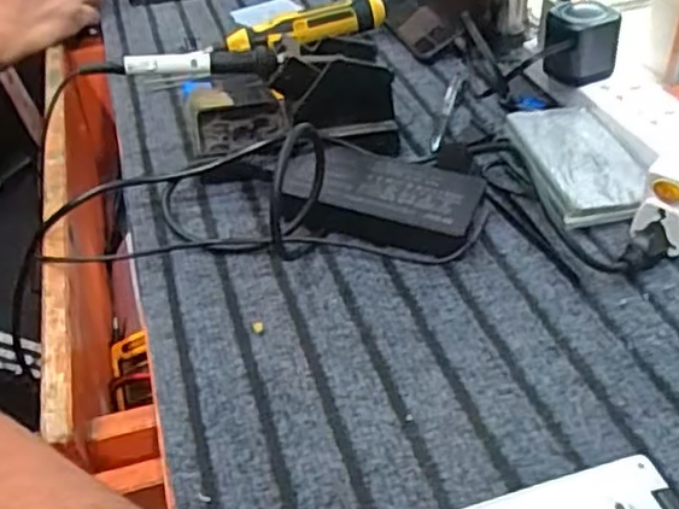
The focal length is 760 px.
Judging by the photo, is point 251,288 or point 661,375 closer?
point 661,375

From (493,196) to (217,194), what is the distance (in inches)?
8.24

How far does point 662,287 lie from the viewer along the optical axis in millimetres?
476

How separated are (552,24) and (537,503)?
0.430 metres

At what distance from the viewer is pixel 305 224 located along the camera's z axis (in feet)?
1.718

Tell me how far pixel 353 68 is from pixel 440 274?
0.625ft

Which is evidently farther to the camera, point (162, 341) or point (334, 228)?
point (334, 228)

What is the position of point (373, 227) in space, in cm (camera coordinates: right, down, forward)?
(2.3, -1.8, 51.4)

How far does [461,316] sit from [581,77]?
27.2 cm

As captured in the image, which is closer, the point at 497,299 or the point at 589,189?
the point at 497,299

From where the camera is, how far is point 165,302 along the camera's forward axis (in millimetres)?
488

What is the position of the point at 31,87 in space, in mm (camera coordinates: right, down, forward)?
(-440, -239, 1081)

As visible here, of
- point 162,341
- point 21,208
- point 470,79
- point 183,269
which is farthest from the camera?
point 21,208

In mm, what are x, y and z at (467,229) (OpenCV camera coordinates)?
(86, -17, 507)

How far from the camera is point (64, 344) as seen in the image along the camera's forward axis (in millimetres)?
473

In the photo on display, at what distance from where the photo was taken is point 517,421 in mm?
402

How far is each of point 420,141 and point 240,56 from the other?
0.166 m

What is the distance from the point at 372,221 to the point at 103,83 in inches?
20.95

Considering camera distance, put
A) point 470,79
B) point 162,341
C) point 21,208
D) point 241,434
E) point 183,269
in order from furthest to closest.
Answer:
point 21,208 > point 470,79 > point 183,269 > point 162,341 > point 241,434

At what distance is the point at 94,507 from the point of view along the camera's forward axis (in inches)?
10.99

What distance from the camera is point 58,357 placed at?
1.505 feet

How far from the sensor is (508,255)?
0.509m

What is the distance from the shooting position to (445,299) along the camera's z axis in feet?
1.570
